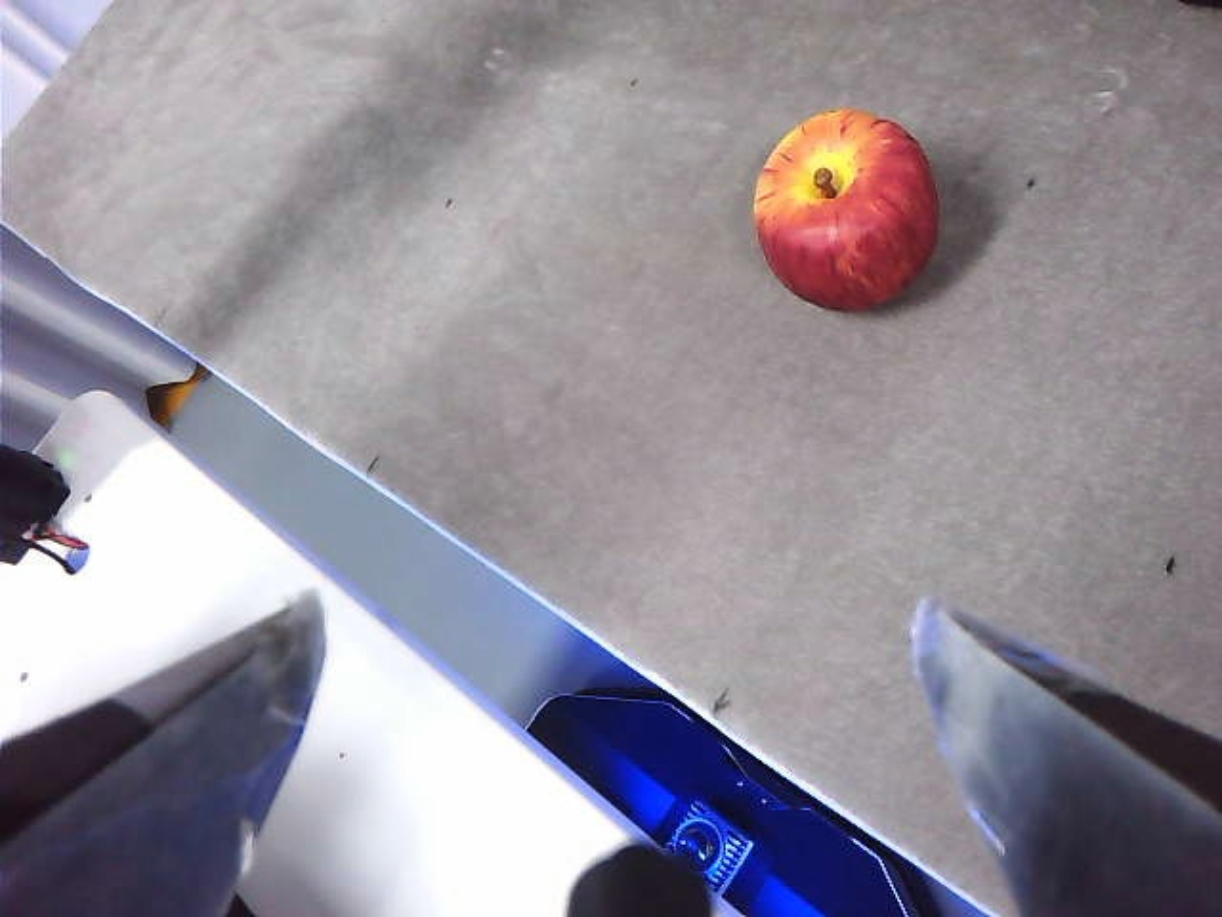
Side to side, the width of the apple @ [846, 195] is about 6.8 centimetres.
